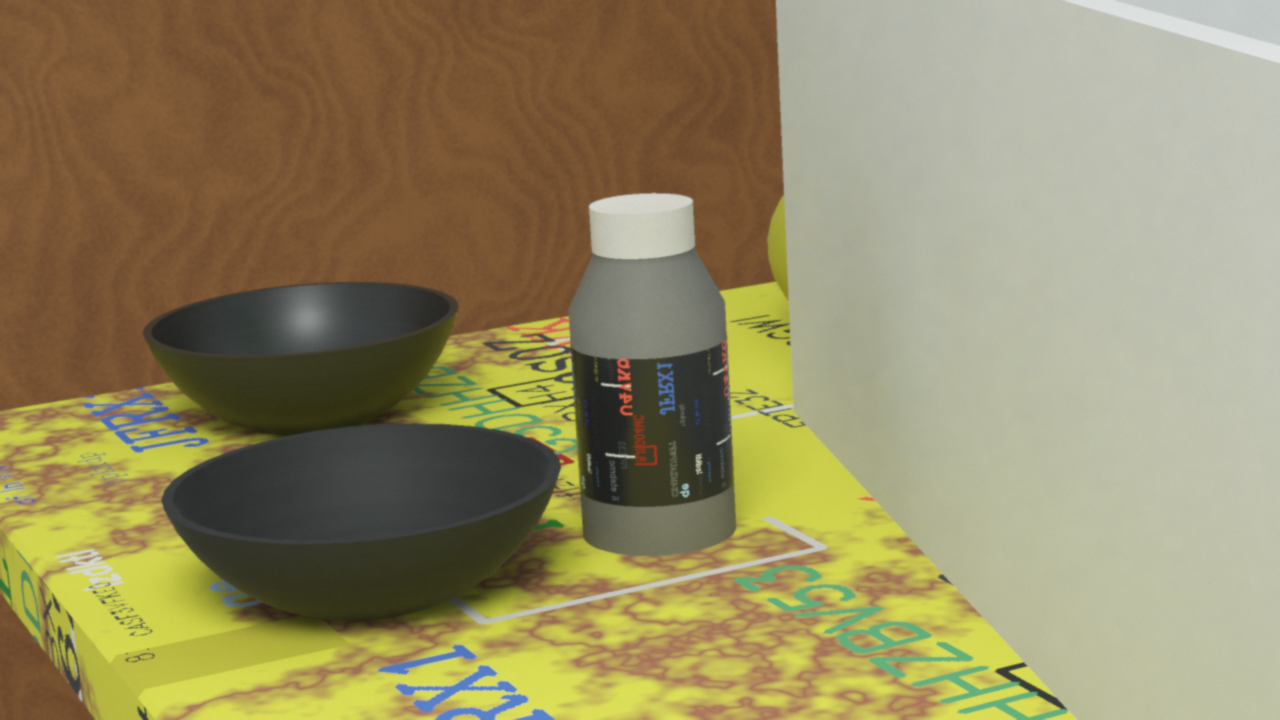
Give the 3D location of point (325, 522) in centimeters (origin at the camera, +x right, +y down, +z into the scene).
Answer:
(-9.3, 4.8, 73.8)

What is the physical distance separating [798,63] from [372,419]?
0.668 feet

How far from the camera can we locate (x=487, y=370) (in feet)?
3.086

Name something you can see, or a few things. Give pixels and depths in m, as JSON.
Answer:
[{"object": "bottle", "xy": [651, 384], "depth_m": 0.708}]

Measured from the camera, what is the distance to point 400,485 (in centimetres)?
74.6

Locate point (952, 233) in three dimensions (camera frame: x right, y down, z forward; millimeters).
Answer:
(82, -33, 651)

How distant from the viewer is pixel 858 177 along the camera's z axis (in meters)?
0.742

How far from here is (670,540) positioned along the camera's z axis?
2.364 ft

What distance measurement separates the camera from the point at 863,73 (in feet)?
2.376

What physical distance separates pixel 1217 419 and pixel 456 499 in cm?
30.4

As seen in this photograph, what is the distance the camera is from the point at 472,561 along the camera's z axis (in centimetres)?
66.6

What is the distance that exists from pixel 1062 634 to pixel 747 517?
0.566ft

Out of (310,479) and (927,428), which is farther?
(310,479)

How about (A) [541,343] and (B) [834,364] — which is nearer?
(B) [834,364]

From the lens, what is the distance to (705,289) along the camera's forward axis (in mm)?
715

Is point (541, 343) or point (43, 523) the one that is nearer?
point (43, 523)

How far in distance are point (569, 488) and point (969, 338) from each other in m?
0.186

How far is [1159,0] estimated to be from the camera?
84.0 cm
